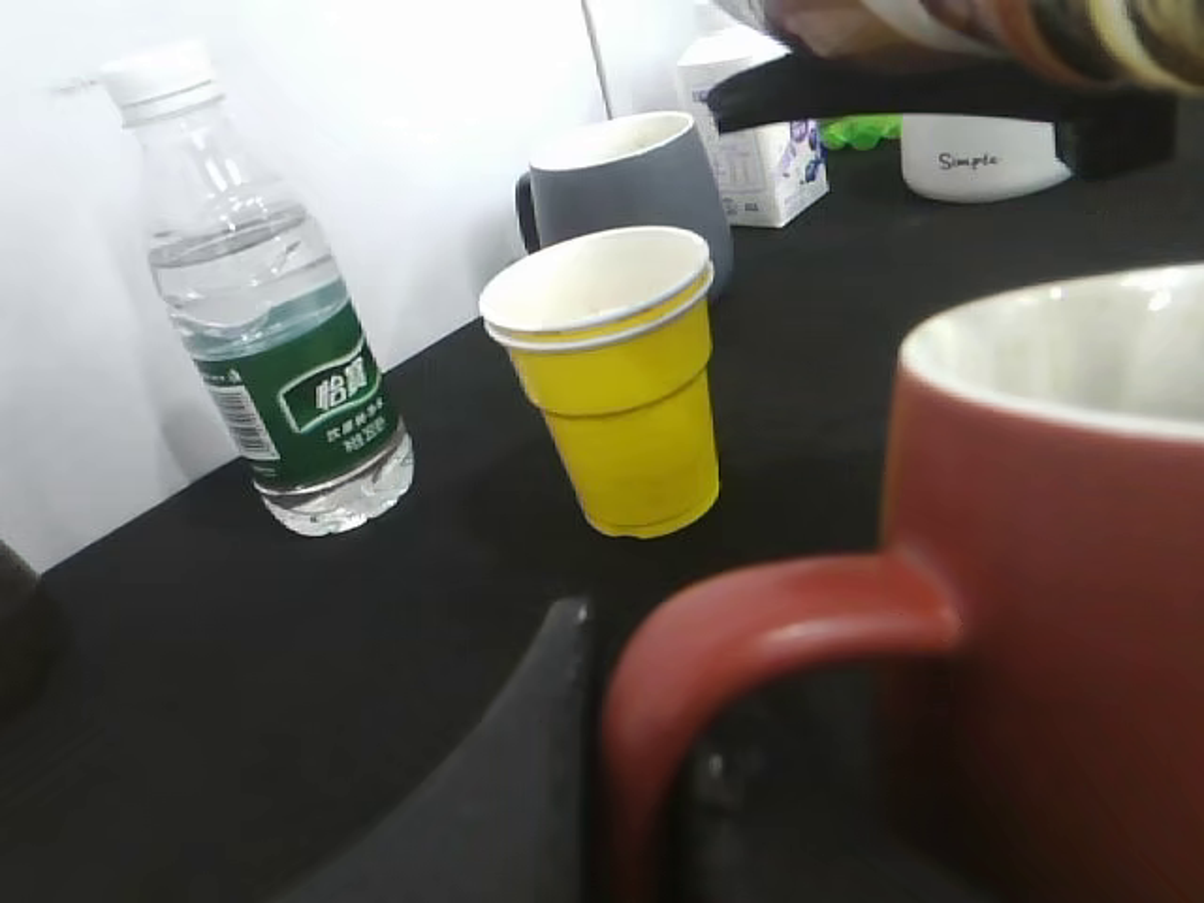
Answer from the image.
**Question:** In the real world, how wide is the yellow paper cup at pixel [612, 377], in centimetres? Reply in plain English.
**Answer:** The yellow paper cup at pixel [612, 377] has a width of 5.8 centimetres.

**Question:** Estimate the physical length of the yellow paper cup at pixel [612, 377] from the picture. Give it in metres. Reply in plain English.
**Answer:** The true length of the yellow paper cup at pixel [612, 377], not its pixel size, is 0.100 metres.

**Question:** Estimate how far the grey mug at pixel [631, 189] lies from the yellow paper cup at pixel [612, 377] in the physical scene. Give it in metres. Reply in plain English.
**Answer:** In the real scene, the yellow paper cup at pixel [612, 377] and the grey mug at pixel [631, 189] are separated by 0.169 metres, point to point.

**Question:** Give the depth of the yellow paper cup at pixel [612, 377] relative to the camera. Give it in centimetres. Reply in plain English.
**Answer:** The camera sees the yellow paper cup at pixel [612, 377] at a depth of 26.6 centimetres.

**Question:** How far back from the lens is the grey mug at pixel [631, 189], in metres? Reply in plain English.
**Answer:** The camera sees the grey mug at pixel [631, 189] at a depth of 0.409 metres.

